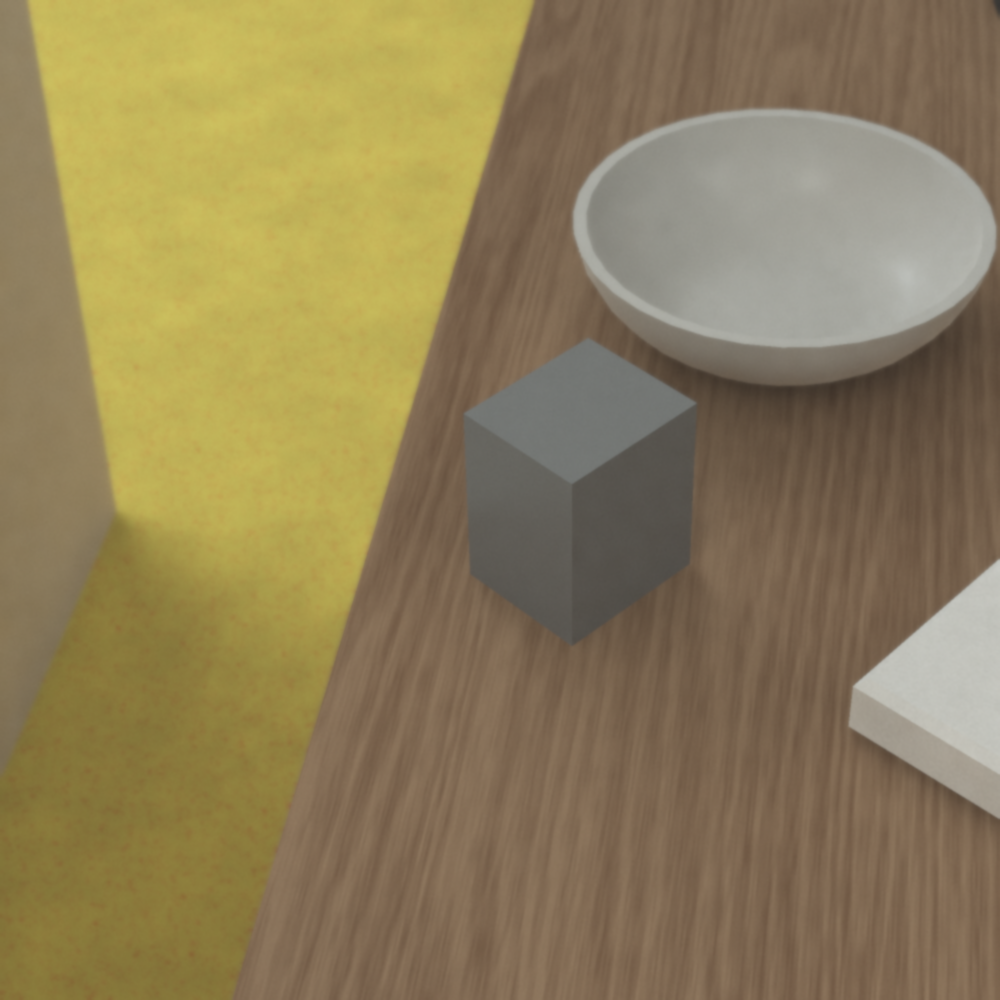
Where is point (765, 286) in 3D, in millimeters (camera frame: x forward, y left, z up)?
(553, -64, 51)

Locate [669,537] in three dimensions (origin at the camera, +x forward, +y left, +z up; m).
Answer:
(0.474, -0.035, -0.008)

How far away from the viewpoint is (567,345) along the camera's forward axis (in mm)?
544

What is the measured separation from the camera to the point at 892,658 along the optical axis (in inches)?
17.40

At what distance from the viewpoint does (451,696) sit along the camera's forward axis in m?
0.458

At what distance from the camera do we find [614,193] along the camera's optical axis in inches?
21.72

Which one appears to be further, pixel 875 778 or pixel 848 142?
pixel 848 142

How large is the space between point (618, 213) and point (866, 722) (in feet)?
0.532

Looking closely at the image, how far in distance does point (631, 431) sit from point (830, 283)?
0.122m

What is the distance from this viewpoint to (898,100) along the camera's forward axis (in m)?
0.623

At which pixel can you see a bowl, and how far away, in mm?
(783,243), 566 mm

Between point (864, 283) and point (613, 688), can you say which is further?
point (864, 283)

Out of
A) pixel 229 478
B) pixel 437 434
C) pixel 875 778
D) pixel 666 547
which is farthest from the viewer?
pixel 229 478

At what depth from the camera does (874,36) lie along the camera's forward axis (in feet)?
2.127

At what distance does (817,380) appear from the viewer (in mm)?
510

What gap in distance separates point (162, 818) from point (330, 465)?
1.012 ft

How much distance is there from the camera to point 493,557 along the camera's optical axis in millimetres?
474

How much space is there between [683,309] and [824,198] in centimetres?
5.1
